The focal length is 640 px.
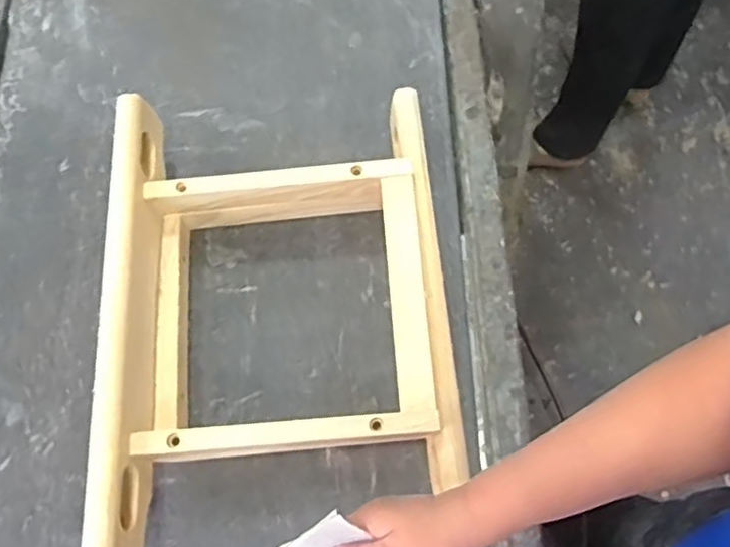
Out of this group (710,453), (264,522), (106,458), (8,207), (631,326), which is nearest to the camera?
(710,453)

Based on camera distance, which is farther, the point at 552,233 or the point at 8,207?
the point at 552,233

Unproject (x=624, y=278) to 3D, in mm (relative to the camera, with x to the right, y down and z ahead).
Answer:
(593, 10, 1462)

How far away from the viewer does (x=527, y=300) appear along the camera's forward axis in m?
1.48

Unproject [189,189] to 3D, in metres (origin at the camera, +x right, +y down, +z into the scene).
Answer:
(-0.192, -0.092, 0.707)

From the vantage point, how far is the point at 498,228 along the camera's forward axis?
30.01 inches

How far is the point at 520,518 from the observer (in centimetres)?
43.7

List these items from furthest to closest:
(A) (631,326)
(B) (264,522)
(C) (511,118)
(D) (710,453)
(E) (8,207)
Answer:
(A) (631,326) → (C) (511,118) → (E) (8,207) → (B) (264,522) → (D) (710,453)

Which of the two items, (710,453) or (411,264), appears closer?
(710,453)

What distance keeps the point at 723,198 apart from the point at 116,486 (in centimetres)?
143.4

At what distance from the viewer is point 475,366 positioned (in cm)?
71.5

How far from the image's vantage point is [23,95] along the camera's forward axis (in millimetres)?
859

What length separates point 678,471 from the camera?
394mm

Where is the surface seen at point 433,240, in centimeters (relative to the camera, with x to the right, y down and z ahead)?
(7.4, -3.5, 69.1)

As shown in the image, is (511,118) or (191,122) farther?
(511,118)

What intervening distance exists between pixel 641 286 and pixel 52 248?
120.5 centimetres

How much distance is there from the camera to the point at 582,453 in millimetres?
428

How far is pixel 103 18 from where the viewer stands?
903mm

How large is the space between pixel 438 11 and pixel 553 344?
2.750 ft

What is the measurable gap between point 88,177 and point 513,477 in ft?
2.10

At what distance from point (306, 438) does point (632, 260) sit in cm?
110.1

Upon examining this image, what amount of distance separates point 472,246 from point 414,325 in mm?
171

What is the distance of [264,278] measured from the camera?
2.488 feet
